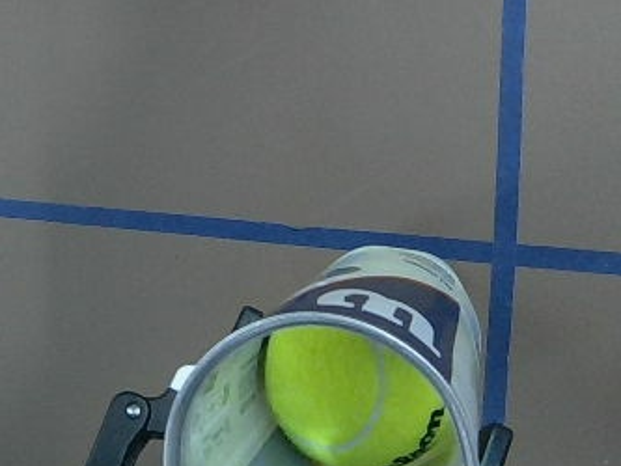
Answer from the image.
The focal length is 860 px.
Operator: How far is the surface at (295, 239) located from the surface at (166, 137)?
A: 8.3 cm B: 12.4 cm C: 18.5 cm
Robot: A
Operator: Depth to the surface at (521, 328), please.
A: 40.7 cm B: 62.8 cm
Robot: A
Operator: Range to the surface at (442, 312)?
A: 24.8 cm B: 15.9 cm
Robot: A
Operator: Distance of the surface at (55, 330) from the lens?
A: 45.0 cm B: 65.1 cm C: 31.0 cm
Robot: A
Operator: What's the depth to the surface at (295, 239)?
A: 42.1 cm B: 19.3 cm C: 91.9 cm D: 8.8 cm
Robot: A
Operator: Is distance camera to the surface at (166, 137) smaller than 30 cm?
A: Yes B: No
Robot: B
